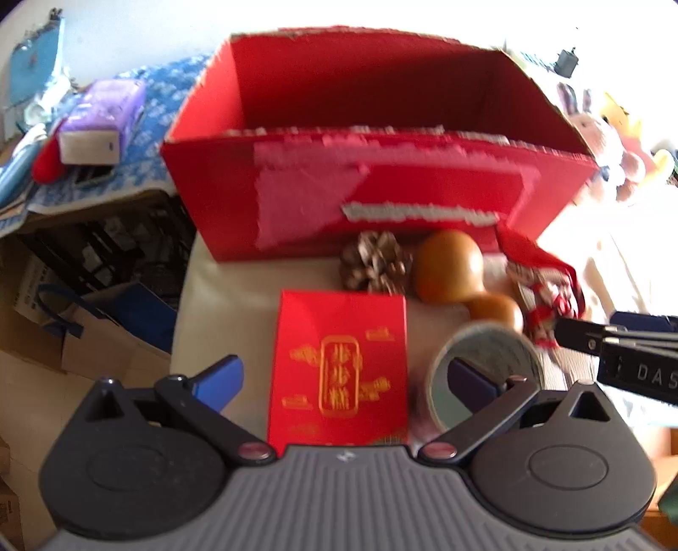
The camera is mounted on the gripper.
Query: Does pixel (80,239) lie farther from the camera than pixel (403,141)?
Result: Yes.
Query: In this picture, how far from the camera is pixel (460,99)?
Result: Roughly 301 mm.
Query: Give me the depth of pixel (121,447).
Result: Roughly 49 mm.
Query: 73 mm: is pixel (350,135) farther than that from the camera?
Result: Yes.
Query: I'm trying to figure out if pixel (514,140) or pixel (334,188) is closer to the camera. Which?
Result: Pixel (334,188).
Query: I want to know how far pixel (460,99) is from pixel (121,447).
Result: Roughly 394 mm.
